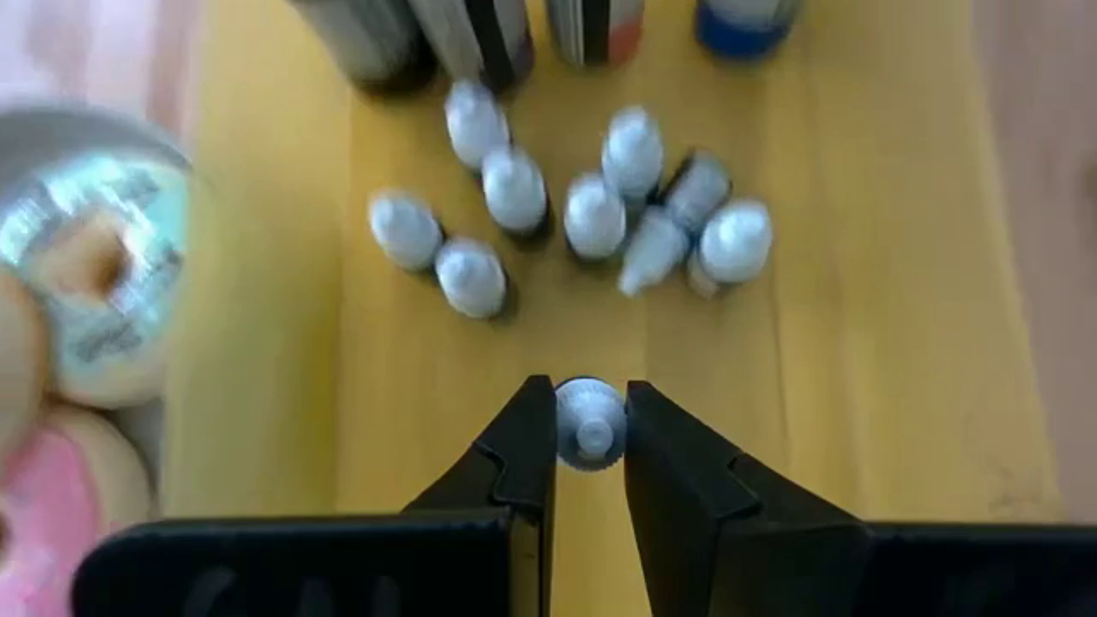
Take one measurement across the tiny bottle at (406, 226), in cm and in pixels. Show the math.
Real size ≈ 1.7 cm
Edge pixels: (384, 249), (426, 207)
Size in the image = √((426 − 384)² + (249 − 207)²) = 59 px
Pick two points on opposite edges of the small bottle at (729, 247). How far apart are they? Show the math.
Real size ≈ 1.8 cm
Edge pixels: (703, 235), (763, 264)
Size in the image = √((763 − 703)² + (264 − 235)²) = 67 px
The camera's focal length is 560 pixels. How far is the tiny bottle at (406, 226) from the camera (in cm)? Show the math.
Depth = focal length × real size ÷ size in the image = 560 × 1.7 ÷ 59 = 16.1 cm
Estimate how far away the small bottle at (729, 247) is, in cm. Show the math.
Depth = focal length × real size ÷ size in the image = 560 × 1.8 ÷ 67 = 15.0 cm
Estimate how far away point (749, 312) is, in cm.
18.1
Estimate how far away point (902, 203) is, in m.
0.183
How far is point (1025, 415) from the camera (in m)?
0.169
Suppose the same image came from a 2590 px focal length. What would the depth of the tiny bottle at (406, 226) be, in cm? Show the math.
Depth = focal length × real size ÷ size in the image = 2590 × 1.7 ÷ 59 = 74.6 cm
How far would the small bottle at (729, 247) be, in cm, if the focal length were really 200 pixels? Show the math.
Depth = focal length × real size ÷ size in the image = 200 × 1.8 ÷ 67 = 5.4 cm
